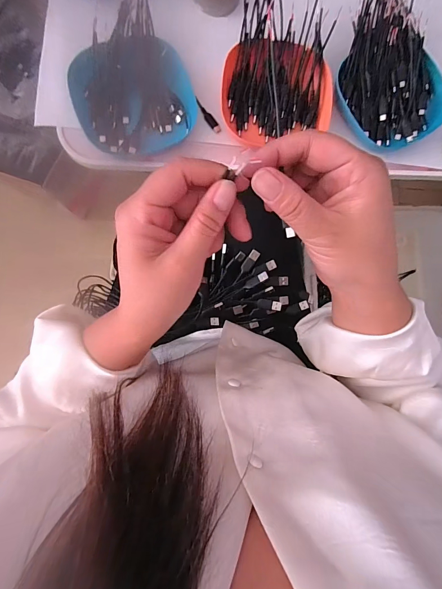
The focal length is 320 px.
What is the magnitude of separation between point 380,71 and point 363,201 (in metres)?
0.34

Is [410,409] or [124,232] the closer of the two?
[124,232]

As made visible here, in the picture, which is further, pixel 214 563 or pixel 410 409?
pixel 410 409

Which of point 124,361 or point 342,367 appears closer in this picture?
point 124,361

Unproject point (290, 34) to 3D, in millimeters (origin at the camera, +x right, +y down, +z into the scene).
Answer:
(86, -321, 404)

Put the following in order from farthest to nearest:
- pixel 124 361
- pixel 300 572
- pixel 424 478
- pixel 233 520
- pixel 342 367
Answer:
pixel 342 367
pixel 124 361
pixel 424 478
pixel 233 520
pixel 300 572

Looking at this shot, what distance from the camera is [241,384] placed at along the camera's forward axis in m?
0.28

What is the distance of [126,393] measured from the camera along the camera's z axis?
24.0 cm

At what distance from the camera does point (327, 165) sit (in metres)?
0.20

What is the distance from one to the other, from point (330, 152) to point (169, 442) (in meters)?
0.21

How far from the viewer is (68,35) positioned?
41.6 cm

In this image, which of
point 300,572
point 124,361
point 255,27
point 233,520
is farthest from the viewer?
point 255,27

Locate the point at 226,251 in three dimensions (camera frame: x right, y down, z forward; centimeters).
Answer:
(0.8, -6.2, 46.3)

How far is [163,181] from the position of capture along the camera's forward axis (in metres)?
0.19

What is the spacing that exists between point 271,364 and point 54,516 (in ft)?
0.66

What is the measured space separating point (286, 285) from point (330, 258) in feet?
0.80

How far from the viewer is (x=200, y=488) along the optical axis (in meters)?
0.19

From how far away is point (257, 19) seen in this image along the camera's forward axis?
1.294 feet

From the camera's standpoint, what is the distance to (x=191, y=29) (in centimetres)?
42.3

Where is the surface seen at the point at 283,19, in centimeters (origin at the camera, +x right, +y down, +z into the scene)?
(7.6, -33.2, 39.6)

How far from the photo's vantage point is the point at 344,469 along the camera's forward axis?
199 millimetres

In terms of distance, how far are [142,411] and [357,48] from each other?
19.30 inches

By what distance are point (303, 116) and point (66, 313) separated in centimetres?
37.6
